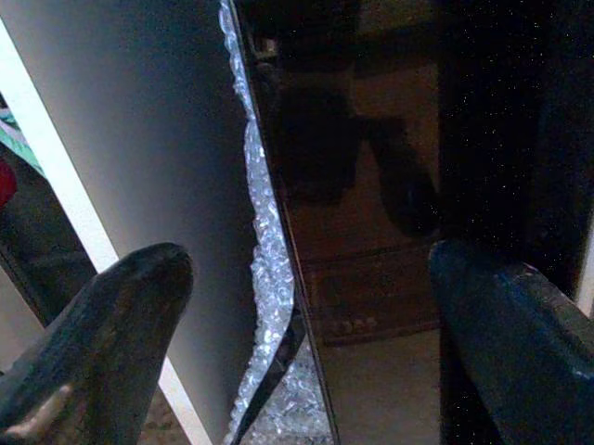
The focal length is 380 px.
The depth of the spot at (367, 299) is 11.8 centimeters.
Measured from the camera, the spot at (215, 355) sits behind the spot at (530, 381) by 21.8 centimeters.
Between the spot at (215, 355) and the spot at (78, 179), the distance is 16.1 centimeters.
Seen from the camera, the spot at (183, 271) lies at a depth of 9.3 centimeters.
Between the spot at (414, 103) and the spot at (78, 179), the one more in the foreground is the spot at (414, 103).
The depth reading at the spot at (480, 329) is 7.9 centimeters.
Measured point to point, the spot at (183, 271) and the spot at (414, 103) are 6.9 centimeters apart.
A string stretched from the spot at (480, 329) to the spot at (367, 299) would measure 4.2 centimeters.
